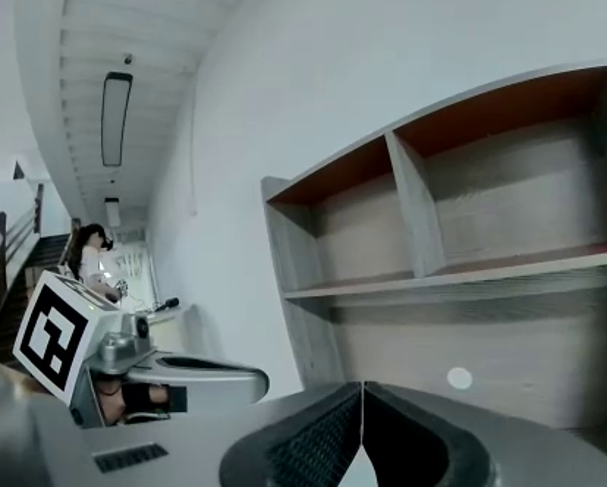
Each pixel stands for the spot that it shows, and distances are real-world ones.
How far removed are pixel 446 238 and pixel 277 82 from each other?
2.474ft

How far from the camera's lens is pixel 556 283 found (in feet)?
0.617

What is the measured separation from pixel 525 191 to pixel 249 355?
3.806ft

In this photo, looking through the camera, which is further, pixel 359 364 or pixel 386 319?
pixel 359 364

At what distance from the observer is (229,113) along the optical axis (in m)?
1.016

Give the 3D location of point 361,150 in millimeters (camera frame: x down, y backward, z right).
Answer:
(-146, -328, 84)

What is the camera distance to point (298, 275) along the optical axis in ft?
1.715

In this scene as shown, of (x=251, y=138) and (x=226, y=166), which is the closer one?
(x=251, y=138)

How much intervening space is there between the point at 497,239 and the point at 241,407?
39.8cm

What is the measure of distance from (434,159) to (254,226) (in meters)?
0.652

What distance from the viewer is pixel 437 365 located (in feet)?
1.125

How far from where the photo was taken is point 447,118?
0.792 feet

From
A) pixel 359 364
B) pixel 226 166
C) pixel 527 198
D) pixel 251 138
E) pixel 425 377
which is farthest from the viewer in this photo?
pixel 226 166

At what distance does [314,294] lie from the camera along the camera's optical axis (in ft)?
1.319

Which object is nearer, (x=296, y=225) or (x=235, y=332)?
(x=296, y=225)

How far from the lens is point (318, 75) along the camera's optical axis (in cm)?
57.3

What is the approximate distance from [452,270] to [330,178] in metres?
0.280

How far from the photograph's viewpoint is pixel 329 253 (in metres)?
0.550

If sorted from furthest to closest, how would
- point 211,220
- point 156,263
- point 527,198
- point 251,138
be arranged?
point 156,263 → point 211,220 → point 251,138 → point 527,198

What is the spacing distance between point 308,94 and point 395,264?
53.9 centimetres

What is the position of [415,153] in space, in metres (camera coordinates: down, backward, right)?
(-0.156, -0.331, 0.178)

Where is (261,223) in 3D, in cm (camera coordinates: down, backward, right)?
(-7.0, -80.6, -14.7)

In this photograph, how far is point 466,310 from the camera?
30.6 centimetres
